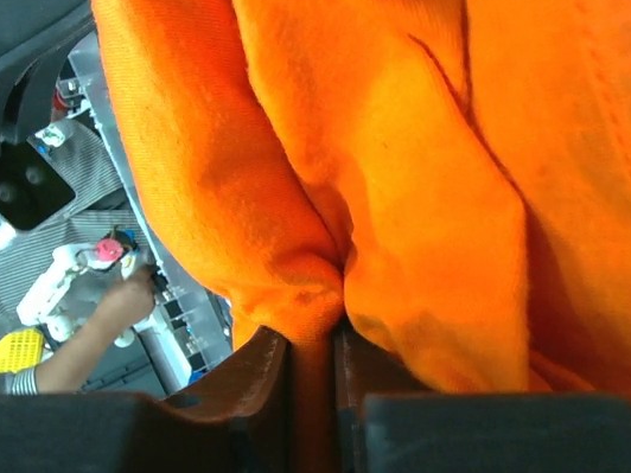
[request] What distance is the point at (498, 158) from the camera at? Round it.
[reply] 3 inches.
[request] Of the point at (163, 461) and the point at (312, 90), which sits deeper in the scene?
[A] the point at (312, 90)
[B] the point at (163, 461)
[reply] [A]
[request] distance camera the point at (483, 63)
Round it.
[reply] 3 inches.
